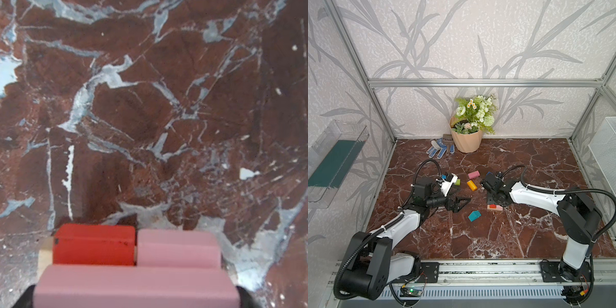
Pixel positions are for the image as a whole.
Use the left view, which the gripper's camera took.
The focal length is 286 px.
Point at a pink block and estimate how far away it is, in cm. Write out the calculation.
Position in the image: (177, 246)
Opposite edges: (137, 247), (220, 251)
Size in pixels = √((220 − 137)² + (251 − 247)²) = 83 px
Actual size ≈ 2.9 cm
Distance from the camera = focal length × actual size / size in pixels = 286 × 2.9 / 83 = 10.0 cm
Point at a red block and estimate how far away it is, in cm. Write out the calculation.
Position in the image: (94, 244)
Opposite edges: (53, 243), (135, 245)
Size in pixels = √((135 − 53)² + (245 − 243)²) = 82 px
Actual size ≈ 2.9 cm
Distance from the camera = focal length × actual size / size in pixels = 286 × 2.9 / 82 = 10.1 cm
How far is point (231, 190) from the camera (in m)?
0.127
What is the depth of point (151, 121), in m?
0.128
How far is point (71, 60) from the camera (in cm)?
12.8
